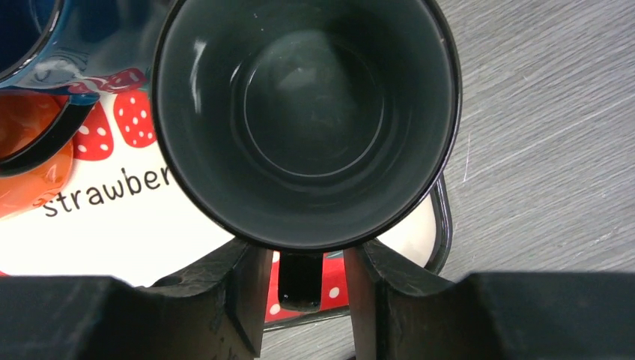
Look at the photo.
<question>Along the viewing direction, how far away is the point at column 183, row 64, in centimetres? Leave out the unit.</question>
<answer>9.6</answer>
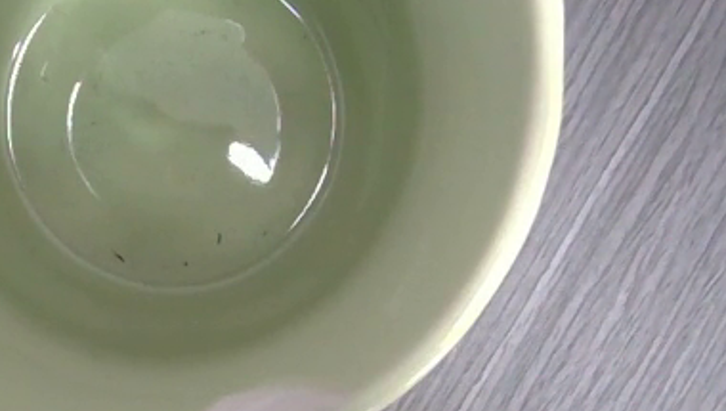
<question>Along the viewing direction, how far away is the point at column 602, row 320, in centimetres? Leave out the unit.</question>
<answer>20.7</answer>
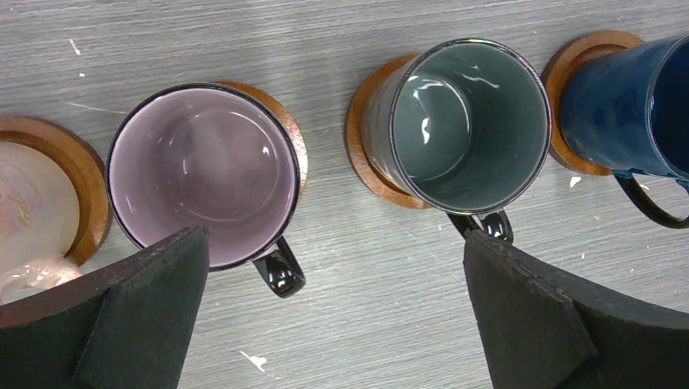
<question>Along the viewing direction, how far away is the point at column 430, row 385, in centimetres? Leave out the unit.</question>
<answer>34.4</answer>
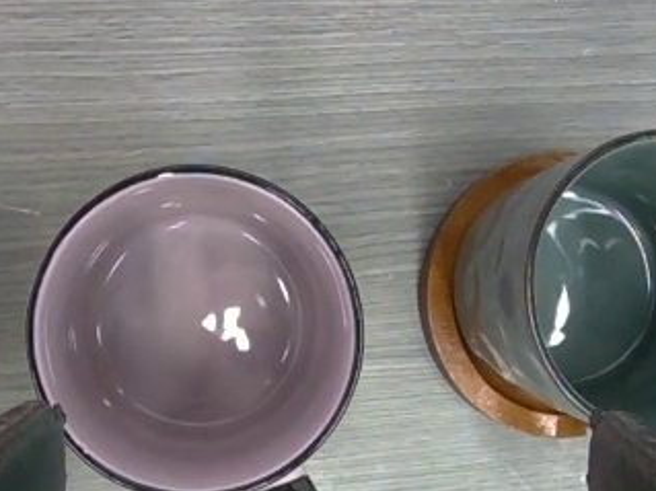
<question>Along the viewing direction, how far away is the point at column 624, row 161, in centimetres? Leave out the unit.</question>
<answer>27.6</answer>
